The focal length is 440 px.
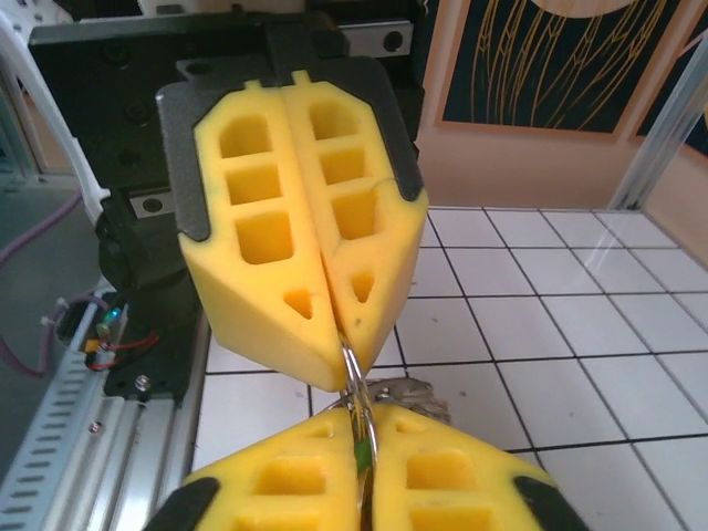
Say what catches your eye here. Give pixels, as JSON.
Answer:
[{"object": "keyring wire", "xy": [351, 374]}, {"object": "keys", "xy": [363, 455]}]

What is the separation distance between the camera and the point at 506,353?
1.576 feet

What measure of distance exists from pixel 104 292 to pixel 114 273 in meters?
0.149

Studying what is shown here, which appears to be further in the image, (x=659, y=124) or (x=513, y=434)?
(x=659, y=124)

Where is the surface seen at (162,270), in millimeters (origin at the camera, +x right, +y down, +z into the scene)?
(-163, 0, 370)

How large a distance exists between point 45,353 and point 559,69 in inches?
29.93

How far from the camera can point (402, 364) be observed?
45.4 cm

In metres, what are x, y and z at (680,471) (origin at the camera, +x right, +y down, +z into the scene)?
(0.298, 0.184, 0.394)

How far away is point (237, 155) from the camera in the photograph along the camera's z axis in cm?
9.5

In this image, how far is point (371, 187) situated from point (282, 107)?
26 millimetres

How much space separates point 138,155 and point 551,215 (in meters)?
0.719

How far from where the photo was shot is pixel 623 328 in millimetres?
532

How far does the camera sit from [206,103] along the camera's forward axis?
9.2 cm

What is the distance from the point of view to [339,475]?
6.4 cm

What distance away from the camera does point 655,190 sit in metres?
0.784

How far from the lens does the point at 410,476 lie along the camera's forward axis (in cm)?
7.0

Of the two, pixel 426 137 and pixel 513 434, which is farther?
pixel 426 137

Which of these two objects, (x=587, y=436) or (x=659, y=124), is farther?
(x=659, y=124)
